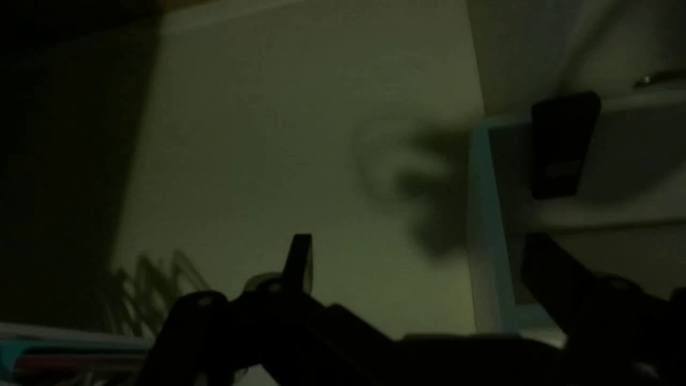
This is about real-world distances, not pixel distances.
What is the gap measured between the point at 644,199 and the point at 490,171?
333mm

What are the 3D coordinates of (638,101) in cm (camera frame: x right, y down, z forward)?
(26.6, -8.5, 35.7)

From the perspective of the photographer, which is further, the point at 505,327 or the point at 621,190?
the point at 621,190

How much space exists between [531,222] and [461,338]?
1.957ft

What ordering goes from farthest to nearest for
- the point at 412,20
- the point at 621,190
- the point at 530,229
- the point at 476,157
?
the point at 412,20
the point at 530,229
the point at 621,190
the point at 476,157

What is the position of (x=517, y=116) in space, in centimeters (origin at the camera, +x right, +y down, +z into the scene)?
(16.9, -7.7, 38.5)

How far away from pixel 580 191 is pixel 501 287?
0.935 ft

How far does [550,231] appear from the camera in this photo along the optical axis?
2.192 ft

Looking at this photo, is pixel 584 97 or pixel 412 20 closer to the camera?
pixel 584 97

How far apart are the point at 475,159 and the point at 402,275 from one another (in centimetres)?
33.5

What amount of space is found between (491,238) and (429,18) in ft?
2.100

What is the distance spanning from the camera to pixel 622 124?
0.387 meters

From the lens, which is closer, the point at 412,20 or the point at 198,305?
the point at 198,305

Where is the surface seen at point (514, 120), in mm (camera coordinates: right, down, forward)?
(166, -73, 385)

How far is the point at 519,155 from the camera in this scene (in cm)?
44.4

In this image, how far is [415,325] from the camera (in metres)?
0.639

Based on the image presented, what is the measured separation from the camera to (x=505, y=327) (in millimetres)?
309

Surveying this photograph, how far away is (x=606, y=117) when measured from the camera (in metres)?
0.375

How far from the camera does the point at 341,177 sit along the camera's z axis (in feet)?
2.399

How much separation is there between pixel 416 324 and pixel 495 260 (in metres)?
0.348

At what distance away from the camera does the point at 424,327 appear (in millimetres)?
634

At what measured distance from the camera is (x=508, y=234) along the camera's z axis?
2.230ft

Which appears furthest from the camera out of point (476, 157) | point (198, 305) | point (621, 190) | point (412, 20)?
point (412, 20)
